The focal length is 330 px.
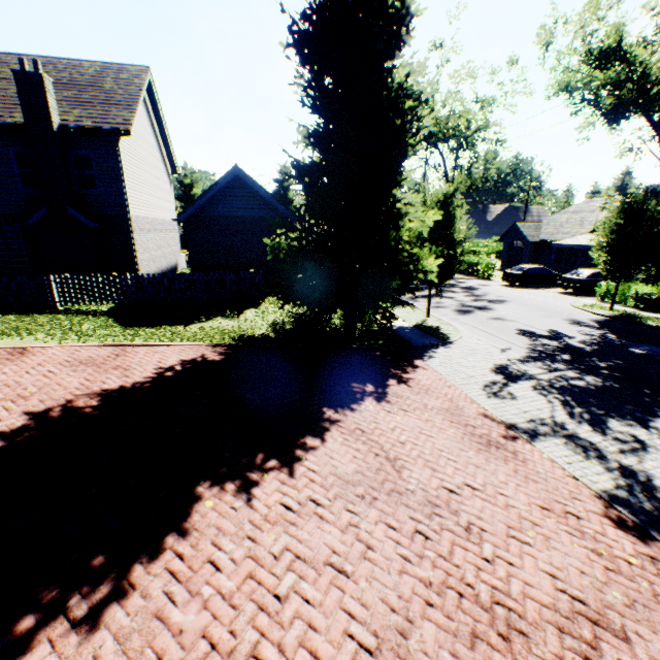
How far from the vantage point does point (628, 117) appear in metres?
16.2

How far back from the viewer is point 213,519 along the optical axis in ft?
14.1

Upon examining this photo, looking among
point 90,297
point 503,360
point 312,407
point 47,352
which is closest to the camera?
point 312,407

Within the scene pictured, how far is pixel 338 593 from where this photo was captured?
3586mm

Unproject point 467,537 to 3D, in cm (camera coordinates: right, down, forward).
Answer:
(188, 284, 450)

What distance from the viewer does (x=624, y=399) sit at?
8.82 meters

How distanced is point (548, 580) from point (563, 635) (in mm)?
647

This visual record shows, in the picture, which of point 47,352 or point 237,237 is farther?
point 237,237

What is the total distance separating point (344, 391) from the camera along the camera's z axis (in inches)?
334

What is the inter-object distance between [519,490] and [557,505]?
1.80ft

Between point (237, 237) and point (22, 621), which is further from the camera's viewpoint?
point (237, 237)

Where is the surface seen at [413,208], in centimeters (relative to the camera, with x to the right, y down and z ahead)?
(274, -400, 1090)

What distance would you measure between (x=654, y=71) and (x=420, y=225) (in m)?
15.3

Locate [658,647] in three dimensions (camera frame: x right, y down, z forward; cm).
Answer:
(343, 331, 345)

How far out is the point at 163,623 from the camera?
3.13 metres

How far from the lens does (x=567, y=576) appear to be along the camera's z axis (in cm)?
411

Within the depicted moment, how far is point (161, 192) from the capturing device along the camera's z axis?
2081cm

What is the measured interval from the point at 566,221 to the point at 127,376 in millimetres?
43527

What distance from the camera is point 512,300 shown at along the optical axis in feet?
70.3

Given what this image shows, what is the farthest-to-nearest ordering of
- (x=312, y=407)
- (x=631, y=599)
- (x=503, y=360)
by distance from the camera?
(x=503, y=360), (x=312, y=407), (x=631, y=599)

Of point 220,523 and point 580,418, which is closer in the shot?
point 220,523

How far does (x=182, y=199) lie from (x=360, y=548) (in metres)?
41.8

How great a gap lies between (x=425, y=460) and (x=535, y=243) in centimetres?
3875
